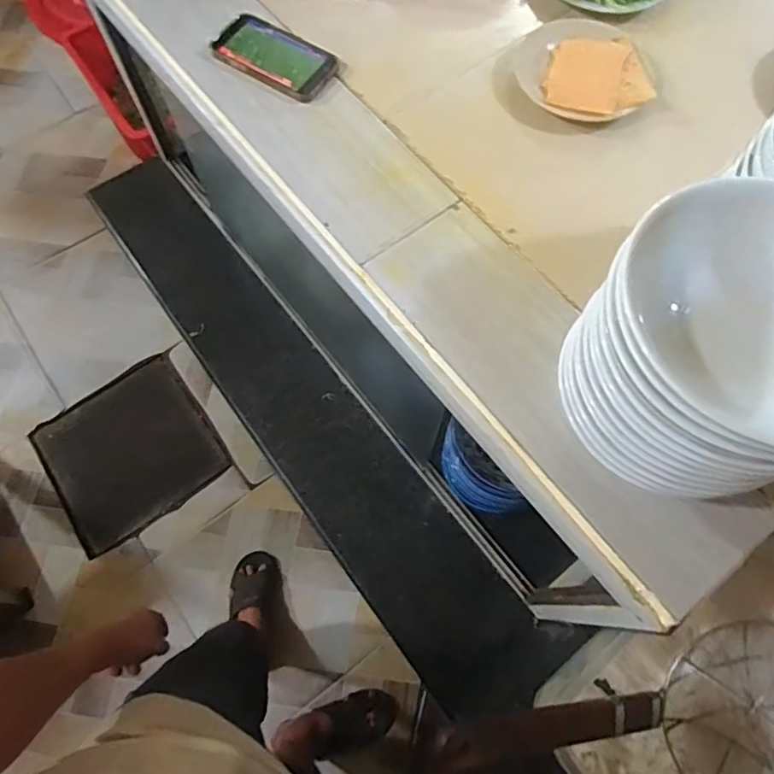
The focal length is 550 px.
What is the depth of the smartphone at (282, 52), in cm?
71.7
